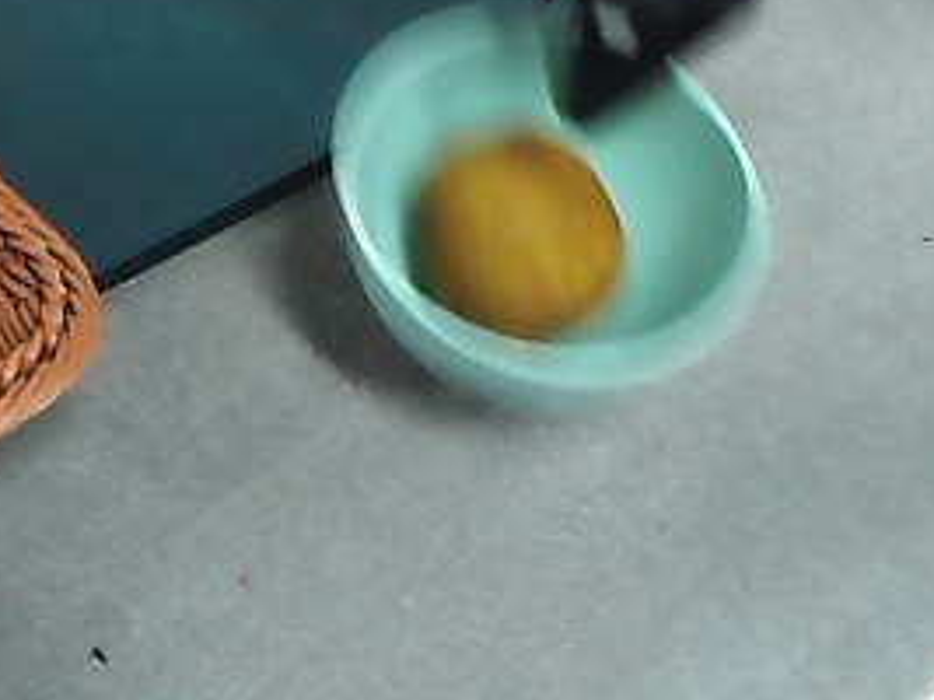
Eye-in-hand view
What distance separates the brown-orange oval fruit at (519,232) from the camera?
roughly 45.7 centimeters
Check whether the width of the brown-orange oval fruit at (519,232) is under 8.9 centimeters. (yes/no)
yes
